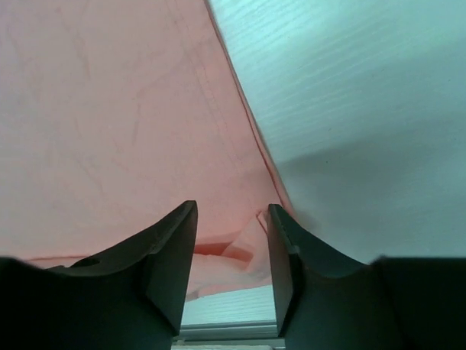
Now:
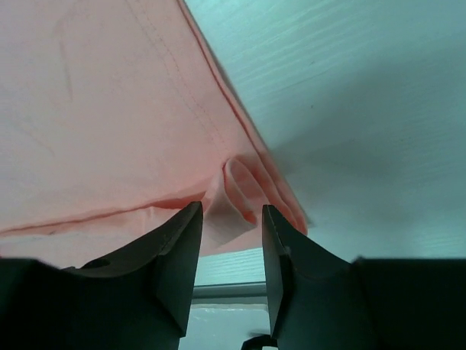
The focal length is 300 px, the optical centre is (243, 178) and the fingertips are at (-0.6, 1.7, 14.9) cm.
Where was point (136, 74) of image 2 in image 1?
[192, 131]
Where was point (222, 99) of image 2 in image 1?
[258, 154]
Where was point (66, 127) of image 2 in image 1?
[122, 167]
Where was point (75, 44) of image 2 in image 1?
[149, 106]
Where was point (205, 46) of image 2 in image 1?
[250, 115]
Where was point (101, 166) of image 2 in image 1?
[143, 203]
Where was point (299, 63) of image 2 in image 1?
[318, 129]
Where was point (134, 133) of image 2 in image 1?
[180, 176]
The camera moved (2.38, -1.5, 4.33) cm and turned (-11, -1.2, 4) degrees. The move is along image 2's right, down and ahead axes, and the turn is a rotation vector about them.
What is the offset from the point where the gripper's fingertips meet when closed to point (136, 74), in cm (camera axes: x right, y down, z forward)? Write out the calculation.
In image 1: (192, 131)
Lens distortion: small
Without the rotation = (192, 131) rotated by (11, 1.2, -4) degrees = (191, 73)
Parallax in x = 191 - 136 = 55 px
Pixels from centre = 191 - 243 = -52 px
Depth = (focal length * move right - pixels from centre * move ahead) / parallax = (300 * 2.38 - (-52) * 4.33) / 55 = (714 - (-225.16)) / 55 = 939.16 / 55 = 17.1 cm
Right of the camera = (x - centre x) * depth / focal length = (136 - 243) * 17.1 / 300 = -6.1 cm
Down from the camera = (y - centre y) * depth / focal length = (74 - 178) * 17.1 / 300 = -5.9 cm
From the fingertips = (right, down, depth) - fingertips = (-6.1, -5.9, 17.1) - (-0.6, 1.7, 14.9) = (-5.5, -7.6, 2.2) cm
Would closing now pinch that exact spot? no
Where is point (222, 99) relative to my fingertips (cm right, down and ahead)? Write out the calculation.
In image 1: (258, 154)
Lens distortion: small
Without the rotation = (258, 154) rotated by (11, 1.2, -4) degrees = (261, 93)
Parallax in x = 261 - 222 = 39 px
Pixels from centre = 261 - 243 = 18 px
Depth = (focal length * move right - pixels from centre * move ahead) / parallax = (300 * 2.38 - 18 * 4.33) / 39 = (714 - 77.94) / 39 = 636.06 / 39 = 16.3 cm
Right of the camera = (x - centre x) * depth / focal length = (222 - 243) * 16.3 / 300 = -1.1 cm
Down from the camera = (y - centre y) * depth / focal length = (99 - 178) * 16.3 / 300 = -4.3 cm
From the fingertips = (right, down, depth) - fingertips = (-1.1, -4.3, 16.3) - (-0.6, 1.7, 14.9) = (-0.5, -6.0, 1.4) cm
Would closing now pinch that exact spot? no
